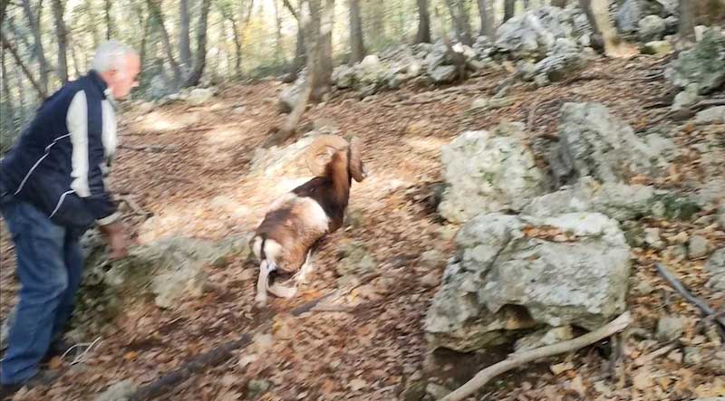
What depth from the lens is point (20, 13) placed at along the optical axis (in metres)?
23.0

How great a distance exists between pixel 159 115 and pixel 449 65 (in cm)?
606

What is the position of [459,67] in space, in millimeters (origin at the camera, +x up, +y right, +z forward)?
(2363, 1712, 10547)

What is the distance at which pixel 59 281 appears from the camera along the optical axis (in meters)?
4.16

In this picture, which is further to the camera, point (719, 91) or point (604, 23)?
point (604, 23)

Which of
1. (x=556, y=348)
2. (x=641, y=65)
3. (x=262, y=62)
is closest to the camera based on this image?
(x=556, y=348)

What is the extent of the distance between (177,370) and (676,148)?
4507 mm

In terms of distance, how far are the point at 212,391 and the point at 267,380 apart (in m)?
0.38

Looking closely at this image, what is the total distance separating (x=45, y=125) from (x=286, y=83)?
1061 centimetres

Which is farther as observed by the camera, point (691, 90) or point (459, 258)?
point (691, 90)

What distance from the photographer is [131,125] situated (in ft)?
39.2

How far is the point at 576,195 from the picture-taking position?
4613 mm

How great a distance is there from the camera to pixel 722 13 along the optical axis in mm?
7883

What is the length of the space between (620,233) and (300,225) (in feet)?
8.39

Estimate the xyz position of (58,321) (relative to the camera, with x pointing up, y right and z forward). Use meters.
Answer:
(-0.97, -2.43, 4.75)

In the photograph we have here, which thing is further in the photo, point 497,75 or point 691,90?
point 497,75

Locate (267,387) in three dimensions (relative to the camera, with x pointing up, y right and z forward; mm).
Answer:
(-1256, -634, 3980)

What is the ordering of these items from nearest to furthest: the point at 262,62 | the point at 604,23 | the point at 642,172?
the point at 642,172
the point at 604,23
the point at 262,62

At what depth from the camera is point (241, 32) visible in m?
25.3

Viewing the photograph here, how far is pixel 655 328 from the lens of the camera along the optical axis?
136 inches

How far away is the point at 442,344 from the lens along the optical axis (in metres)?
3.71

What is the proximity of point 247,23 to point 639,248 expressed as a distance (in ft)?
76.6

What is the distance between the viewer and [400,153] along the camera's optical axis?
24.6 feet
